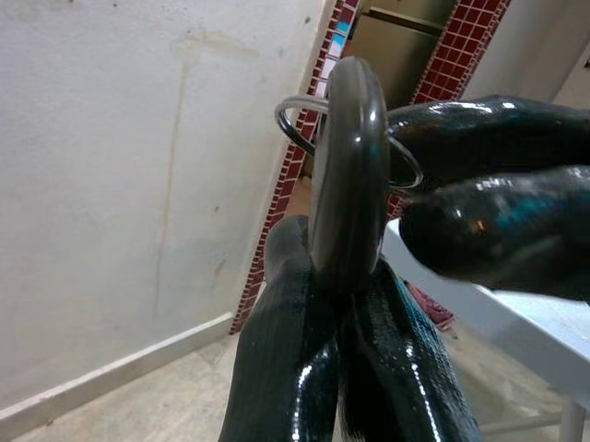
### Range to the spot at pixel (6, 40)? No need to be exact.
45 cm

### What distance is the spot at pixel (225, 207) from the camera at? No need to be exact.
90 cm

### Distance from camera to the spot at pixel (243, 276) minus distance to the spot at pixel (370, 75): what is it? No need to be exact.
102 cm

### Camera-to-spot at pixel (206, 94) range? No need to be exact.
70 cm

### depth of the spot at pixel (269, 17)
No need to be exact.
72 cm

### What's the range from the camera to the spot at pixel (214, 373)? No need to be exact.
105 cm

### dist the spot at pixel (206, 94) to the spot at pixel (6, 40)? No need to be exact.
31 cm

